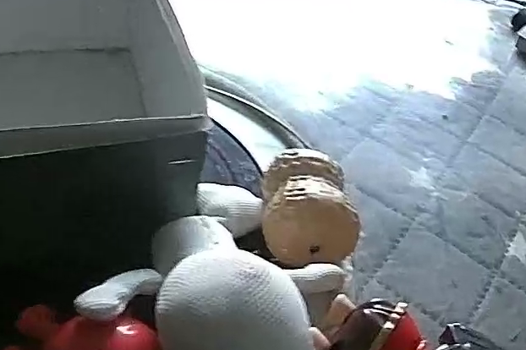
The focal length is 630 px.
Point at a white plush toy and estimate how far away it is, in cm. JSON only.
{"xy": [232, 315], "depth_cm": 18.4}
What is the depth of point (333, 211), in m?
0.27
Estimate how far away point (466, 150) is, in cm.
38.2
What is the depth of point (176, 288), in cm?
19.5
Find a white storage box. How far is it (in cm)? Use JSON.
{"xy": [2, 155], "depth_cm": 22.5}
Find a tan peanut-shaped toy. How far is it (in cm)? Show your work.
Position in the image: (313, 223)
Opposite edges: (265, 208), (354, 208)
Apparent size = 354 - 265 = 89 px
Real size ≈ 4.1 cm
Depth = focal length * real size / apparent size = 630 * 4.1 / 89 = 29.0 cm
